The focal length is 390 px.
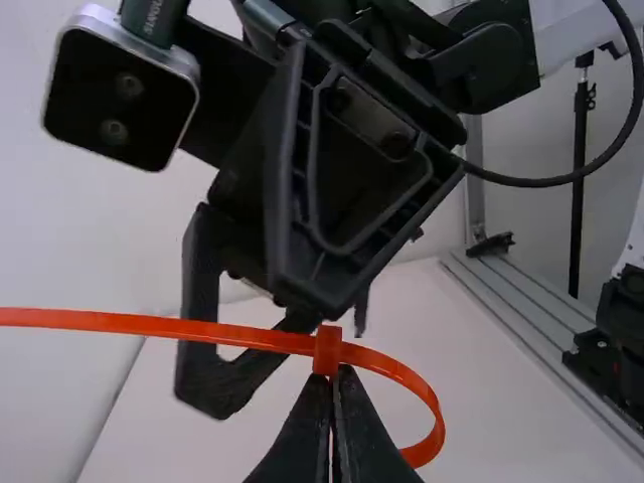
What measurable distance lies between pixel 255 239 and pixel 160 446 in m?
0.545

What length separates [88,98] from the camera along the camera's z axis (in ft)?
0.421

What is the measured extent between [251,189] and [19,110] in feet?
2.376

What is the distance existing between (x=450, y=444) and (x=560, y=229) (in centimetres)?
67.7

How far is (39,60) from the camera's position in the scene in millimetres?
683

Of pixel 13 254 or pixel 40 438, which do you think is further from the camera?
pixel 13 254

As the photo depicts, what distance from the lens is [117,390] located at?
71.0 centimetres

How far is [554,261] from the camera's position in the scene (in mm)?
954

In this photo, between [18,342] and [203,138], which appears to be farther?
[18,342]

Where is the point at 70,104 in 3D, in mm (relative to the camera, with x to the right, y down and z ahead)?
(-86, -47, 128)

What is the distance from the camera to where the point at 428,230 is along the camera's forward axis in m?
0.937

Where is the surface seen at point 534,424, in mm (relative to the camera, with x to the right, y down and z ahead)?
(251, 220, 479)

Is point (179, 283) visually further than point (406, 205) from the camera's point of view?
Yes

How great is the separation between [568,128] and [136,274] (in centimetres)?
100.4

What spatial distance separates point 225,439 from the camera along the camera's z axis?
0.549 metres

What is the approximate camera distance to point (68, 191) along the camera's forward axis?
0.727 meters

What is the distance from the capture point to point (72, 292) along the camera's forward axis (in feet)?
2.163
